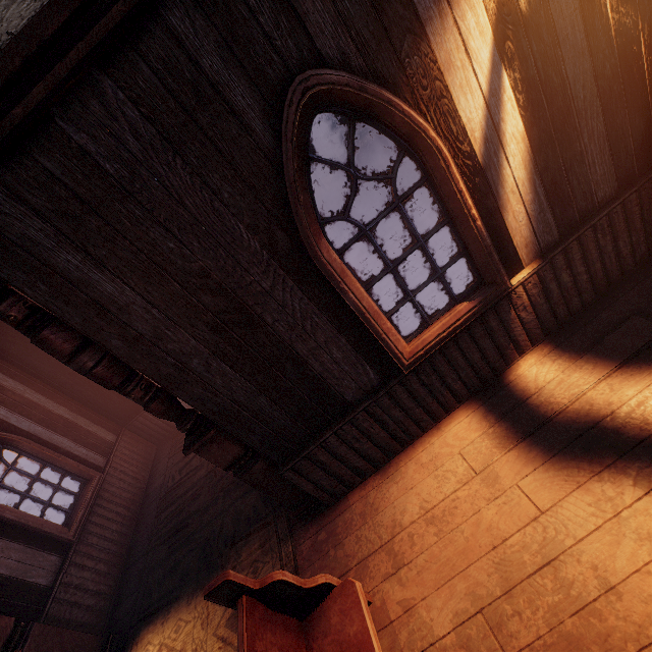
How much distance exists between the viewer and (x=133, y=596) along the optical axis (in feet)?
14.7

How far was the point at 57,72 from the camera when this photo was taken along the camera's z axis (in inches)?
62.4

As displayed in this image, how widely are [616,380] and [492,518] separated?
1510 millimetres

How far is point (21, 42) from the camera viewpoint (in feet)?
4.97

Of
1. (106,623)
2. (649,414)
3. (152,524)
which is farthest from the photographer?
(152,524)

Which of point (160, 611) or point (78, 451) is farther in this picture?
point (78, 451)

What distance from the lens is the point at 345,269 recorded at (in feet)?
7.95

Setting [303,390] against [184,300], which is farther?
[303,390]

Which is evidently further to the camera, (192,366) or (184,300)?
(192,366)

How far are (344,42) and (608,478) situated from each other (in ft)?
10.9

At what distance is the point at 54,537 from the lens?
4.65 m

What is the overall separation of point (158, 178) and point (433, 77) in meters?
1.84

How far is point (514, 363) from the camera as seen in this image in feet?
10.9

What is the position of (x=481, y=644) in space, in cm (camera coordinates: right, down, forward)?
(102, 208, 213)

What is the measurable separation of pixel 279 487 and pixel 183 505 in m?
2.80

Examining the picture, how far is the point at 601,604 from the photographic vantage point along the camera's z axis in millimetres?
1937

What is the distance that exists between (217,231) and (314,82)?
1.05 m

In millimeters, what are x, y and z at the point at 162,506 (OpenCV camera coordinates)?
(-2753, 3044, 5488)

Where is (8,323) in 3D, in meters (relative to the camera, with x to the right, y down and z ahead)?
(-2.07, -0.02, 2.13)

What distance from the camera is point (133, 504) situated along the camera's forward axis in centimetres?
594

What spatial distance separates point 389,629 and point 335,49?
399 cm

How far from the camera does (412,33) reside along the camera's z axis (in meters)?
1.96

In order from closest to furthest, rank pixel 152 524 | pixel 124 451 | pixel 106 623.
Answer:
pixel 106 623 → pixel 152 524 → pixel 124 451
